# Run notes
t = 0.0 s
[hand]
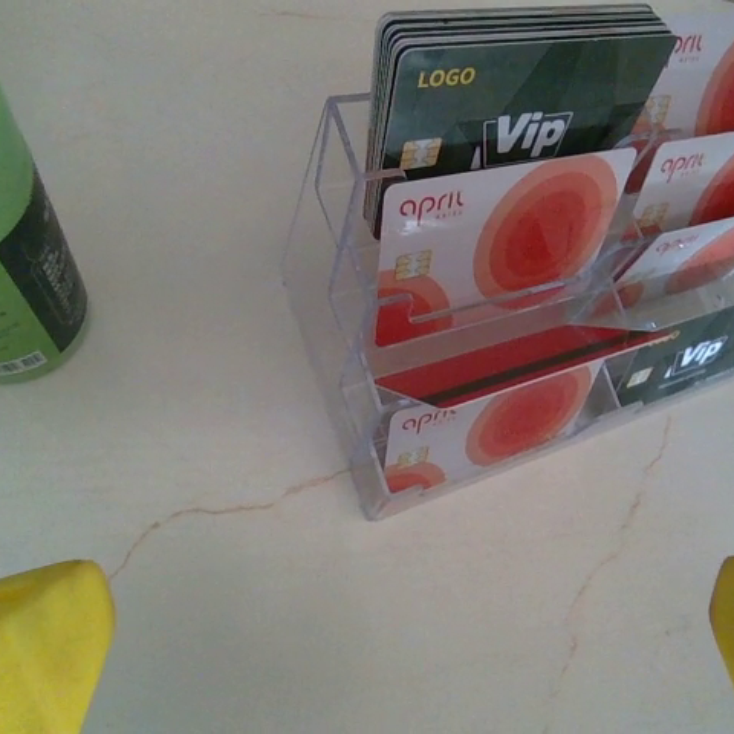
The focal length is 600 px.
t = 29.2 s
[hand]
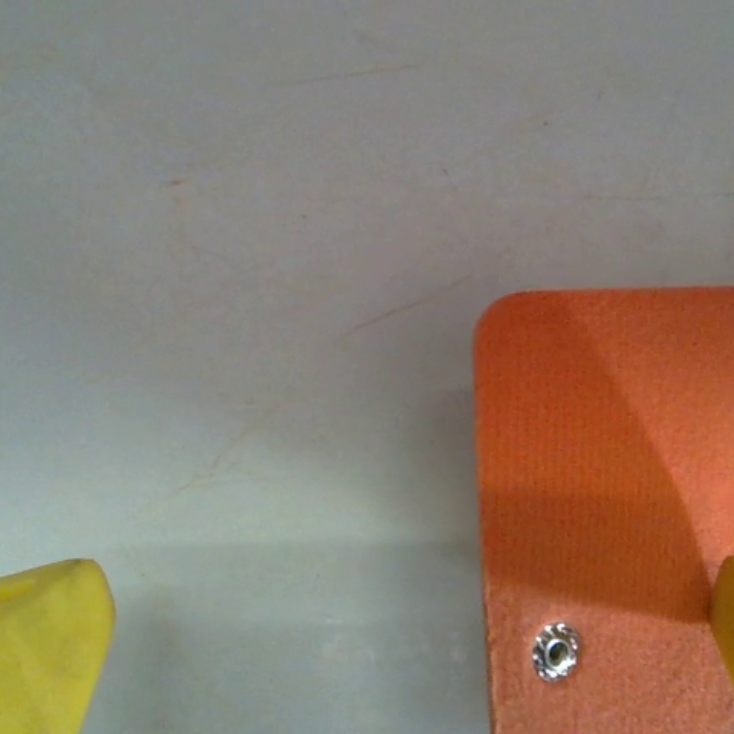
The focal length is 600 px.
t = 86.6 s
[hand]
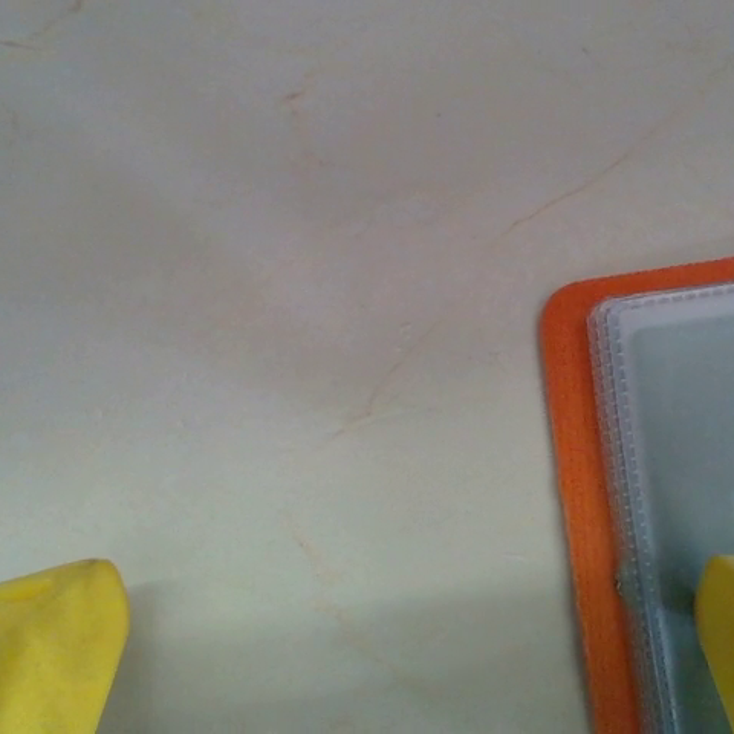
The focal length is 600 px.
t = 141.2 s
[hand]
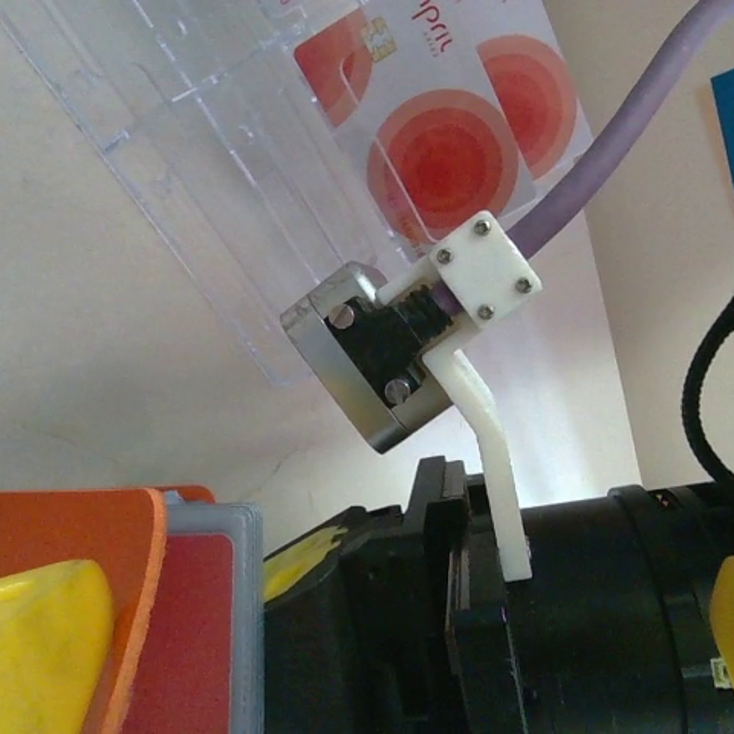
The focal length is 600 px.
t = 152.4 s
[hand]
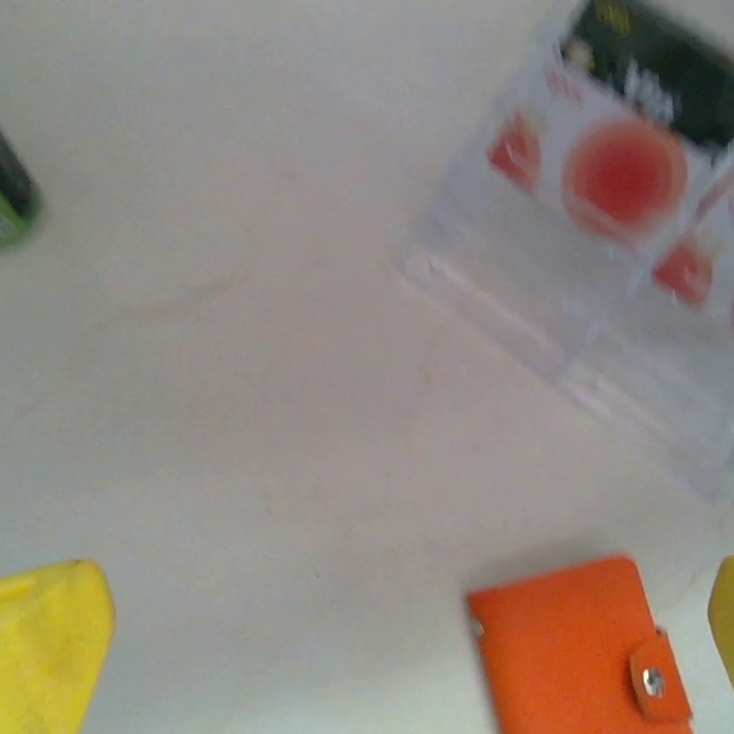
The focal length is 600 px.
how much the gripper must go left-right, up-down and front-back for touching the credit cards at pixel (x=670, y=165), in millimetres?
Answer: 114 millimeters right, 38 millimeters up, 201 millimeters forward.
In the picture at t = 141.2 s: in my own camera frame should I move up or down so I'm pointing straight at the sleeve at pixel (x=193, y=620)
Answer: Down.
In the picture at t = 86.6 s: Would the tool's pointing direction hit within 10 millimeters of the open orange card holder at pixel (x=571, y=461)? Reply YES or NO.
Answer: NO.
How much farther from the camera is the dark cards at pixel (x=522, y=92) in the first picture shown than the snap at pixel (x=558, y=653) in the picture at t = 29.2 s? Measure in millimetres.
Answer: 59 millimeters.
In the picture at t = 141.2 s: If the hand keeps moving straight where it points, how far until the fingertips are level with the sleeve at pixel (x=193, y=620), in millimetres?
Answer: 8 millimeters.
